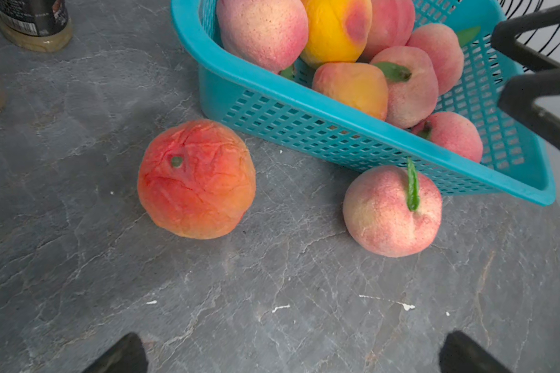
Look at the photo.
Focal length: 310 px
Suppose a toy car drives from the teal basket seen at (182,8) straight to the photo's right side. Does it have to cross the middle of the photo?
yes
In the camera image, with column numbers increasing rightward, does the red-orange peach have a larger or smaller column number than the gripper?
smaller
